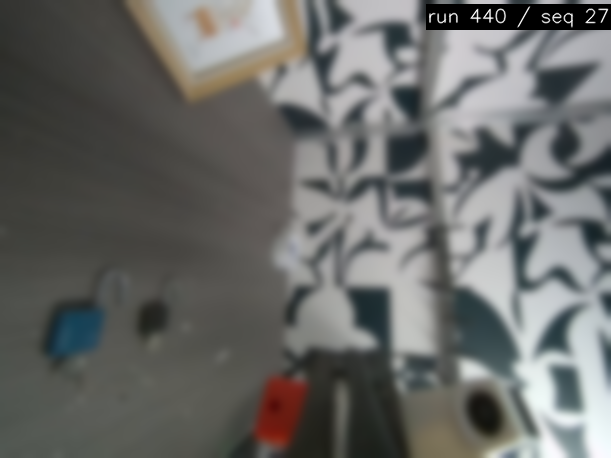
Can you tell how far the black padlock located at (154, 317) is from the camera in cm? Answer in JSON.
{"estimate_cm": 34.2}
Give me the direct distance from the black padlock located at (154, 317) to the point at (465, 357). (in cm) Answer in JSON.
{"estimate_cm": 68.9}
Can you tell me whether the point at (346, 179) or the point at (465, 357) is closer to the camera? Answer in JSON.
{"estimate": "point at (465, 357)"}
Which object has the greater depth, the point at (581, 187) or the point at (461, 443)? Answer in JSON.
{"estimate": "point at (581, 187)"}
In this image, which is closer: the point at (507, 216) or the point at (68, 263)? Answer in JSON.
{"estimate": "point at (68, 263)"}
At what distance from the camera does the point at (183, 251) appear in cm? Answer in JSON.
{"estimate_cm": 39.5}
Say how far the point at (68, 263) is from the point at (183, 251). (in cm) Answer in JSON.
{"estimate_cm": 13.4}
